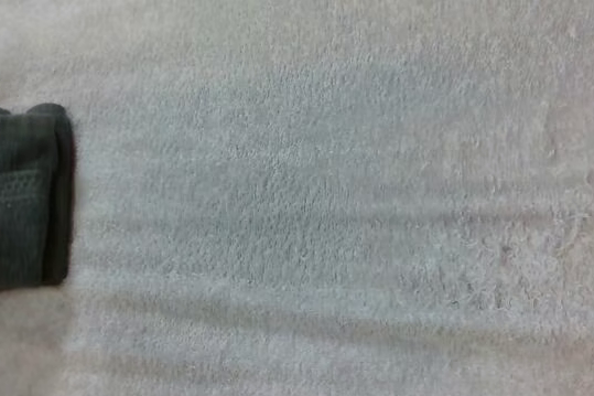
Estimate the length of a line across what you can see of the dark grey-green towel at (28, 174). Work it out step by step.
Actual span ≈ 14.7 cm
Opposite edges: (28, 111), (28, 286)
Span in the image = 286 − 111 = 175 px
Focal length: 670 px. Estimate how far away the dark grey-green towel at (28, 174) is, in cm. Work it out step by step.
Distance = focal length × actual span / span in the image = 670 × 14.7 / 175 = 56.3 cm
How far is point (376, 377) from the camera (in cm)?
39.6
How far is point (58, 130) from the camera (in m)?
0.57
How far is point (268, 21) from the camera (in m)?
0.49
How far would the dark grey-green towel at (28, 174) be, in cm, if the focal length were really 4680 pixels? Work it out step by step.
Distance = focal length × actual span / span in the image = 4680 × 14.7 / 175 = 393.1 cm
